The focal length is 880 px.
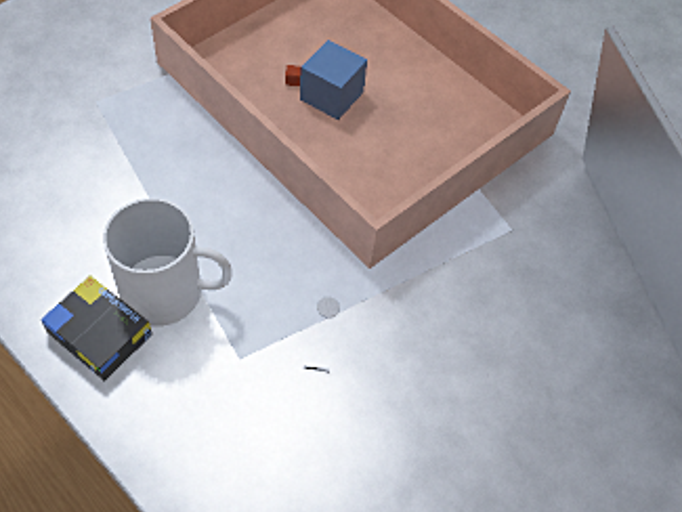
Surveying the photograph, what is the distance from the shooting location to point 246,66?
1.106m

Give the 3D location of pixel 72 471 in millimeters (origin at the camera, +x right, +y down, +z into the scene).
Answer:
(-512, 411, 1650)

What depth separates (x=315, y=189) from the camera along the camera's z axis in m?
0.952

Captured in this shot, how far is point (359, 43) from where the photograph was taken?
113.9cm

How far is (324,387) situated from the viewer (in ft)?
2.891

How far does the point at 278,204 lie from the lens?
0.997 meters

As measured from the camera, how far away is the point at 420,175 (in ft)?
3.374

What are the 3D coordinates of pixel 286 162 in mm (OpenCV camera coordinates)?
(-61, -103, 972)

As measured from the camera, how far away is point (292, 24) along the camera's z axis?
3.778 ft

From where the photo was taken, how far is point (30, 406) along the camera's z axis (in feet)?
5.621

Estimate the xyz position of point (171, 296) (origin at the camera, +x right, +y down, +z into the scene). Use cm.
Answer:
(-16.9, 4.1, 86.3)

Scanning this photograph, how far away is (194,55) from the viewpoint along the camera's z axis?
3.321ft

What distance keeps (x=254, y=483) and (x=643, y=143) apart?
19.17 inches
